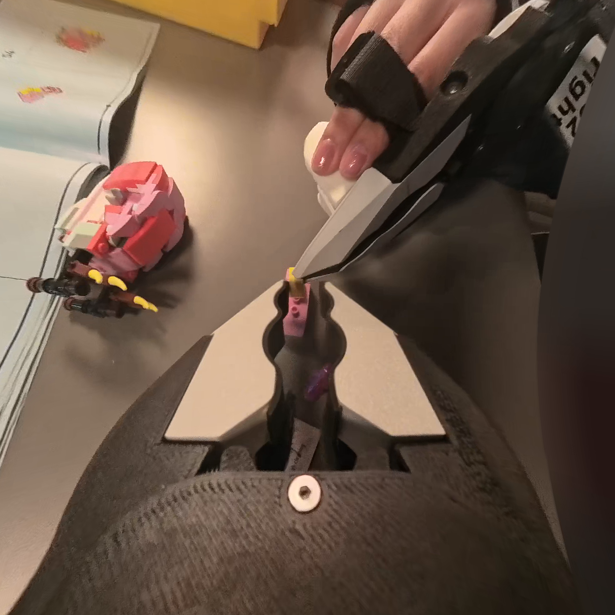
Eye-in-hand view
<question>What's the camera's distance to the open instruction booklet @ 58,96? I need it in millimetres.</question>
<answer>Approximately 193mm.</answer>
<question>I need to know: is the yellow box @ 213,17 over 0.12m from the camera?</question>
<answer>yes</answer>
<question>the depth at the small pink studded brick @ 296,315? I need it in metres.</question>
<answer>I'd estimate 0.163m.</answer>
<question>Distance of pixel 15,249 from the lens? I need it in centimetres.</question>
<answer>15.2cm or so.</answer>
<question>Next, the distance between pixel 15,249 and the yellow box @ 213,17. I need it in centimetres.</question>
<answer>~27.4cm</answer>
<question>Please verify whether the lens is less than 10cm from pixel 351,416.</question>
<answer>yes</answer>
